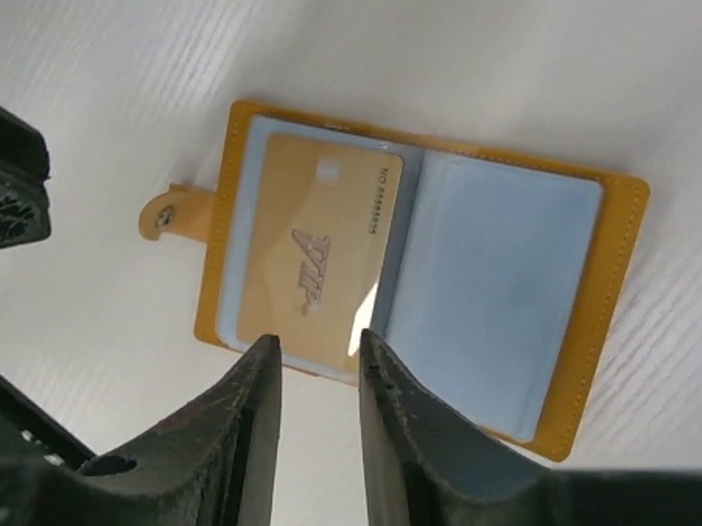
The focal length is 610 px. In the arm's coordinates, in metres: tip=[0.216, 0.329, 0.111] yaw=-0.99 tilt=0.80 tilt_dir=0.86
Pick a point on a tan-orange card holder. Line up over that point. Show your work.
Tan-orange card holder: at (347, 196)
Going straight down, the gripper lands at: (385, 293)
Error right in the image ≈ -0.015 m
Error up in the image ≈ 0.036 m
Image right, in the arm's axes = (cos(yaw), sin(yaw)) = (cos(-0.99), sin(-0.99)) = (0.549, -0.836)
Image up, in the arm's axes = (-sin(yaw), cos(yaw)) = (0.836, 0.549)
Move = error right × image right + error up × image up = -0.015 × (0.549, -0.836) + 0.036 × (0.836, 0.549) = (0.022, 0.032) m
Target = tip + move = (0.216, 0.329) + (0.022, 0.032) = (0.238, 0.361) m
Distance to move = √(0.022² + 0.032²) = 0.039 m
Lined up already (within 0.02 m)? 0.039 ≥ 0.02, so no
